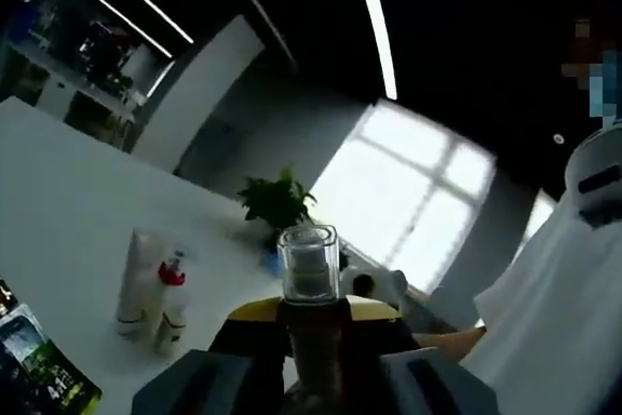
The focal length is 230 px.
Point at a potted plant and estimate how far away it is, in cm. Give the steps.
Pixel: (279, 200)
Edge pixels: (247, 210), (306, 191)
Size in pixels = sqrt((306 - 247)**2 + (210 - 191)**2) = 62 px
Real size ~ 30.9 cm
Depth = focal length * real size / size in pixels = 230 * 30.9 / 62 = 114.6 cm
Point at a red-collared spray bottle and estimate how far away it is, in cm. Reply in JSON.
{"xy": [170, 297], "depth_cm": 23.9}
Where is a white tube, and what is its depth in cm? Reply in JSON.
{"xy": [135, 276], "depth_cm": 20.7}
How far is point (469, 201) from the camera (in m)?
1.96
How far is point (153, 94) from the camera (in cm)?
216.4
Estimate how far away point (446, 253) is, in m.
1.93
